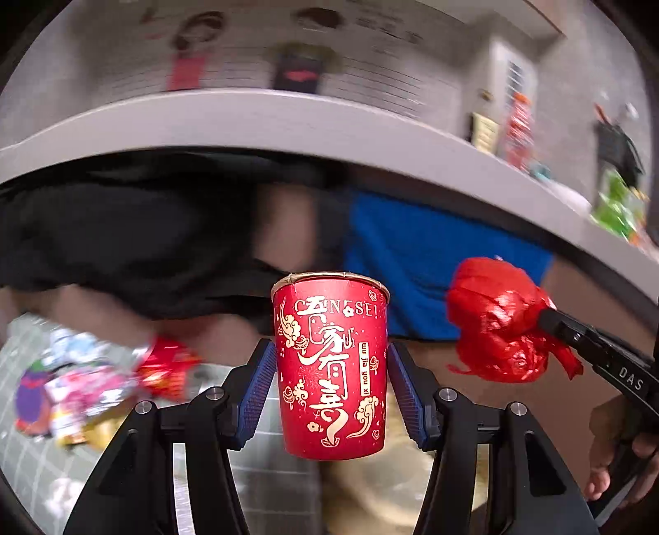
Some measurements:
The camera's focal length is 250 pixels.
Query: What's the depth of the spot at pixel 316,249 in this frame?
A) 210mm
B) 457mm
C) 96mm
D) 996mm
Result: A
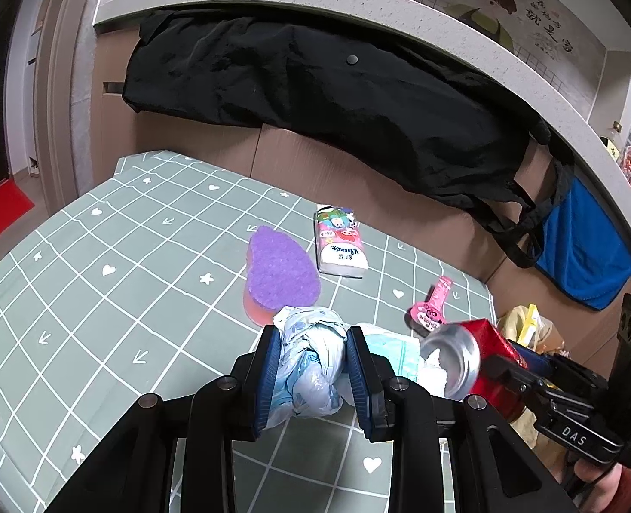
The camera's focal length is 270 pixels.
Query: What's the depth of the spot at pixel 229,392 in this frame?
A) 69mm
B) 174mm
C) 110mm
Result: A
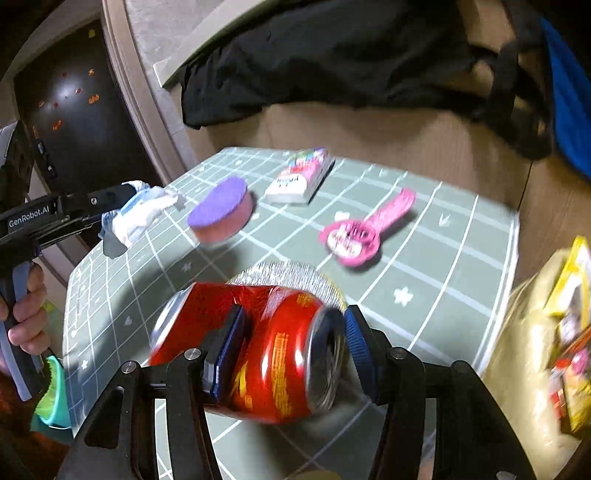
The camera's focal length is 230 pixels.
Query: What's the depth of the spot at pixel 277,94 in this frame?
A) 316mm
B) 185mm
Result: A
